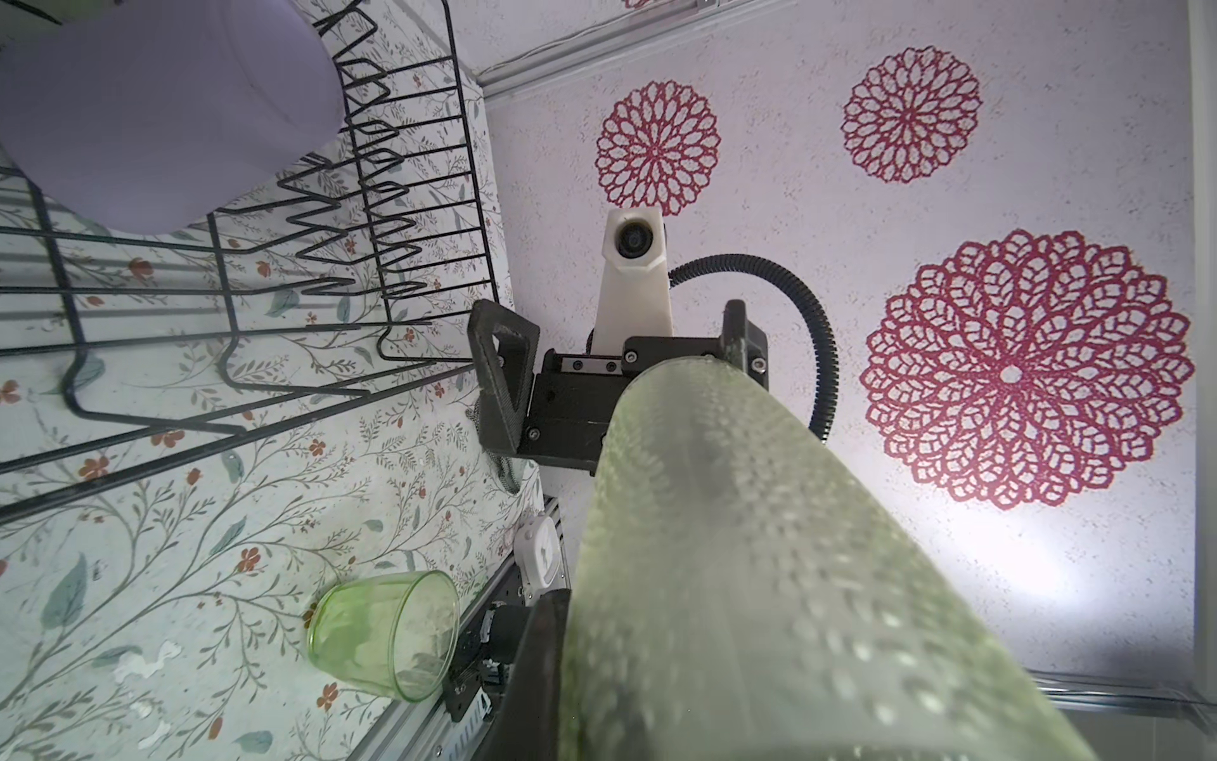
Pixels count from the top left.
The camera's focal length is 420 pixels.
> Which side of the image would the green cup at 382,632 move toward on its way to the lilac tumbler at 167,101, the left or the right?
left
> If the robot picked up the green cup at 382,632 and carried it to the lilac tumbler at 167,101, would that object end up farther from the camera or closer to it than where it started?
closer
> If the dish rack at 344,265 is the reference, is the lilac tumbler at 167,101 farther from the camera or closer?
closer
> Image question: is the green cup at 382,632 up or down from the dish rack at 344,265?
down
